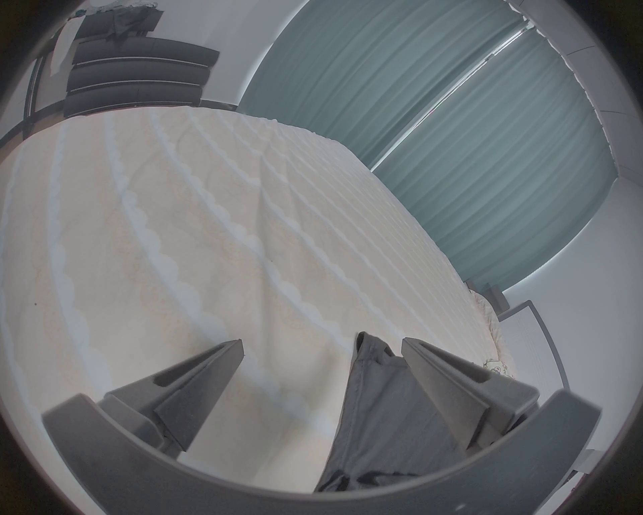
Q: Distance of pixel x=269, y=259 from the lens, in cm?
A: approx. 17.3cm
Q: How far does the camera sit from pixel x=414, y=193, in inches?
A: approx. 49.4in
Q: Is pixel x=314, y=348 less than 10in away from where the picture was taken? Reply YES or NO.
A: YES
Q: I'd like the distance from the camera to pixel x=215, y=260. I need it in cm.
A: approx. 13.6cm
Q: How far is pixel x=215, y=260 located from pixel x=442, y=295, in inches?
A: approx. 24.6in
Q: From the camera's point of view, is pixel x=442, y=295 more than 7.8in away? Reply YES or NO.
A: YES
